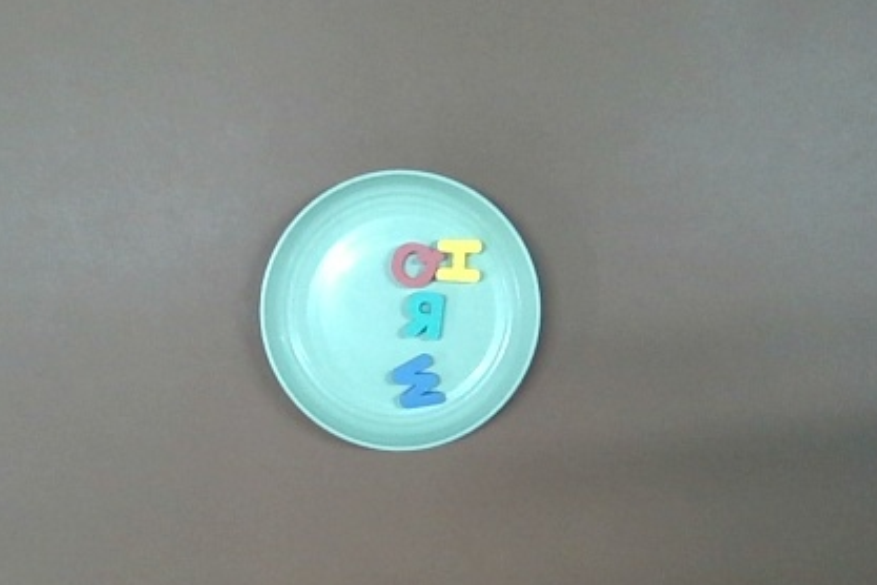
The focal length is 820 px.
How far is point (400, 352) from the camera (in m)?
0.60
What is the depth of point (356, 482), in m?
0.63
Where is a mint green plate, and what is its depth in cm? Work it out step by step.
Pixel: (335, 310)
Opposite edges: (261, 310), (539, 310)
Apparent size = 539 - 261 = 278 px
Real size ~ 19.8 cm
Depth = focal length * real size / apparent size = 820 * 19.8 / 278 = 58.4 cm
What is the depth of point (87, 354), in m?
0.62
